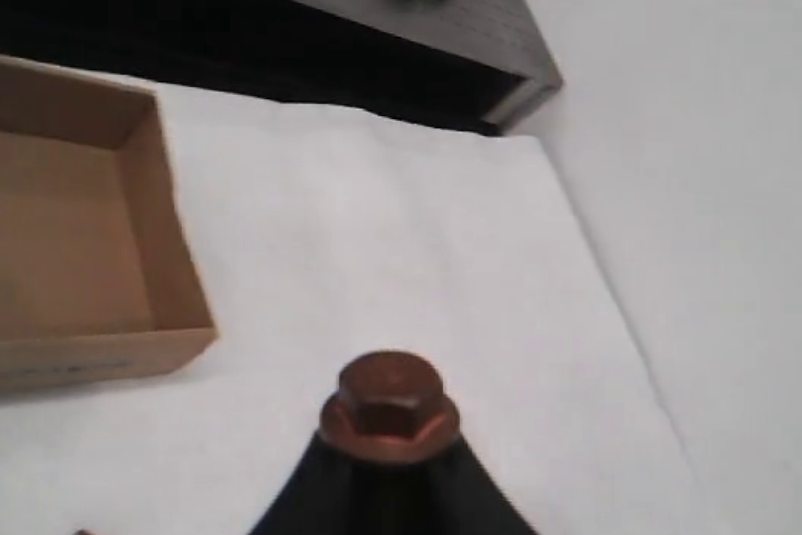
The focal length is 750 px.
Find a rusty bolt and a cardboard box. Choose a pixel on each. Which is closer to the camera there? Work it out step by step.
Rusty bolt: at (388, 413), depth ≈ 10.0 cm
Cardboard box: at (43, 271), depth ≈ 37.5 cm
Comparison: 10.0 < 37.5
Answer: rusty bolt
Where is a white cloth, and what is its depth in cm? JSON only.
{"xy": [352, 233], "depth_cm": 54.9}
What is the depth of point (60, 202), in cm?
39.9
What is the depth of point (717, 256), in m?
0.705
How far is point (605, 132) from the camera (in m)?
0.782
